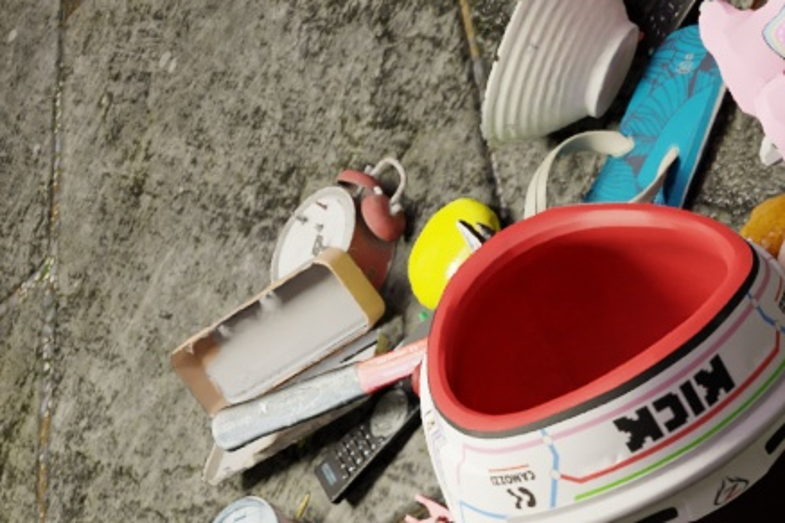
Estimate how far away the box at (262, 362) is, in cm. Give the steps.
Edges: (346, 252), (209, 482)
Actual size ~ 22.3 cm
Apparent size = sqrt((346 - 209)**2 + (482 - 252)**2) = 268 px
Focal length ~ 1650 px
Depth = focal length * actual size / apparent size = 1650 * 22.3 / 268 = 137.3 cm
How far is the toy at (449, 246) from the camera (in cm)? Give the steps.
Edges: (486, 204), (413, 294)
Actual size ~ 9.2 cm
Apparent size = sqrt((486 - 413)**2 + (294 - 204)**2) = 116 px
Depth = focal length * actual size / apparent size = 1650 * 9.2 / 116 = 130.9 cm
